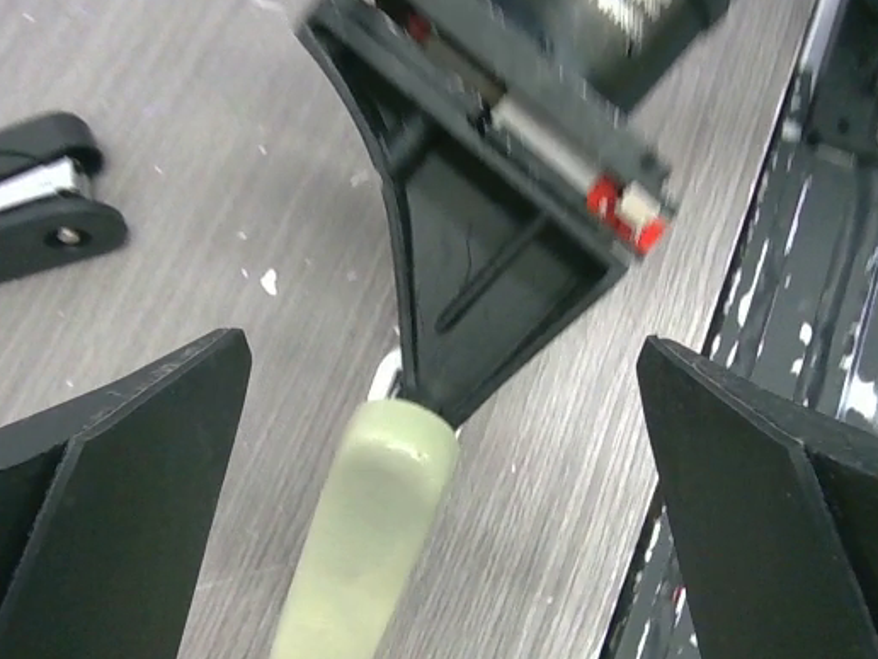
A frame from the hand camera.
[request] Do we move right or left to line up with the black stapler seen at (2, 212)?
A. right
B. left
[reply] B. left
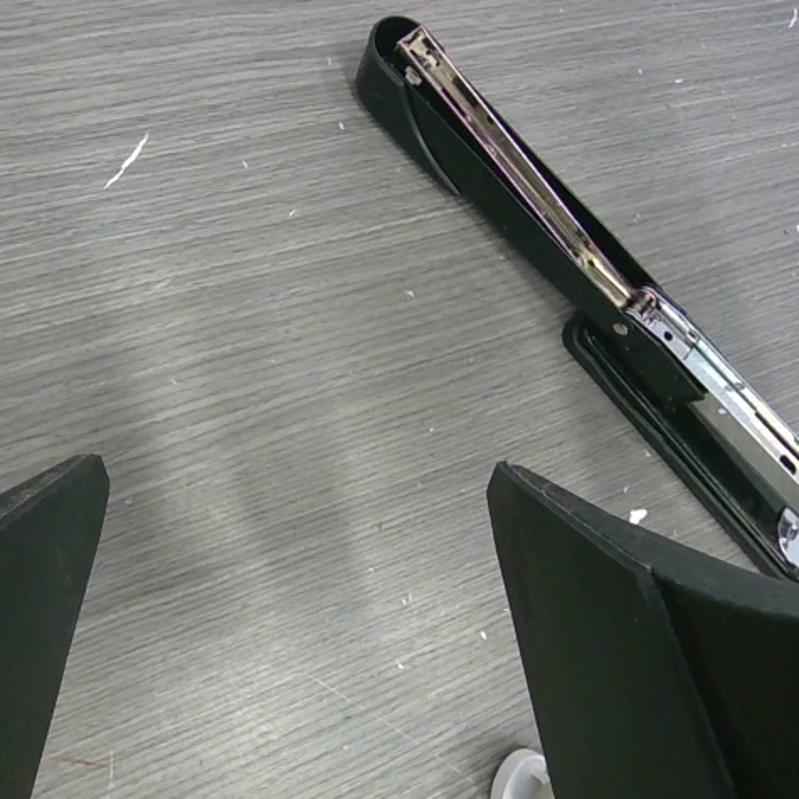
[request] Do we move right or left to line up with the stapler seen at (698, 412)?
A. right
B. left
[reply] A. right
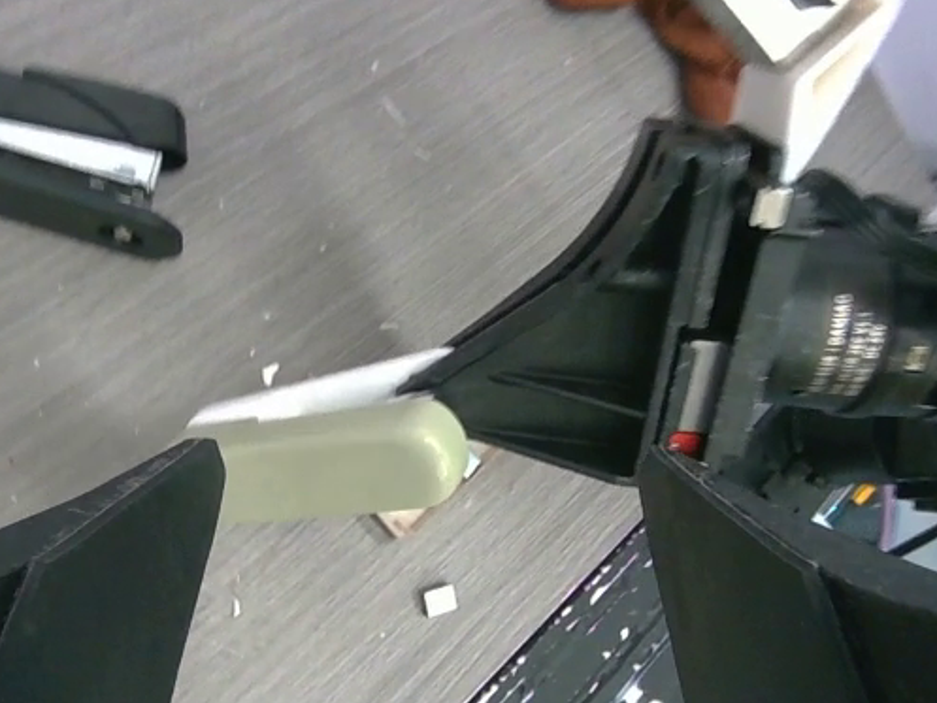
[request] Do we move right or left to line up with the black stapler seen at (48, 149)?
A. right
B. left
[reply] B. left
